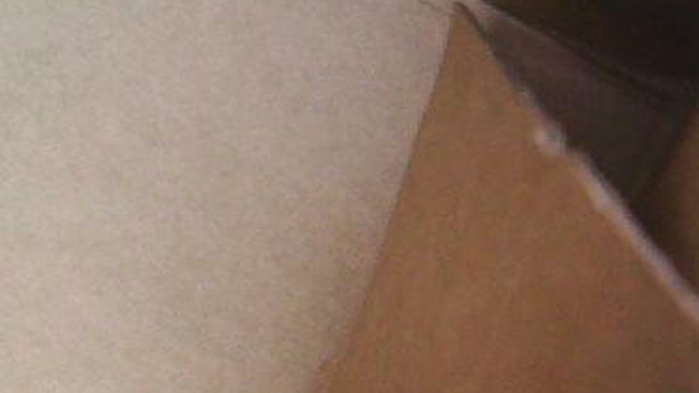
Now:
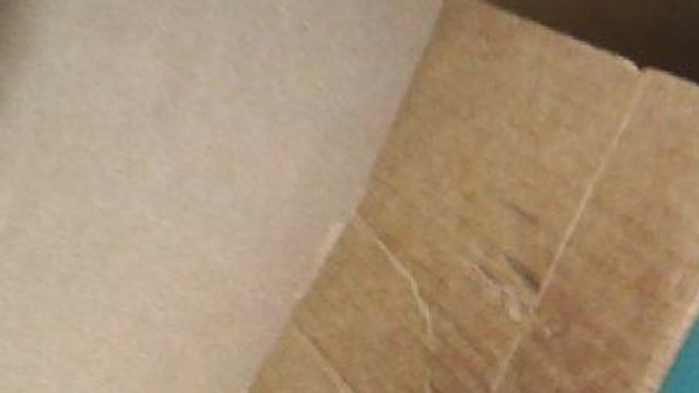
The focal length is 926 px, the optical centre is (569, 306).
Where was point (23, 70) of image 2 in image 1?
out of view
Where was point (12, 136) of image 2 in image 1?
out of view
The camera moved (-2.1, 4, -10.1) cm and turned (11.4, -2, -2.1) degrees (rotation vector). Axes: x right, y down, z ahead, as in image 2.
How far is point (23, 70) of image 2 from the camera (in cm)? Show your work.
Same point in image 1: out of view, so can't triangulate
Estimated depth ≈ 26.3 cm
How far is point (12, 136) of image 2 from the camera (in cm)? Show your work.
Same point in image 1: out of view, so can't triangulate
Estimated depth ≈ 26.5 cm
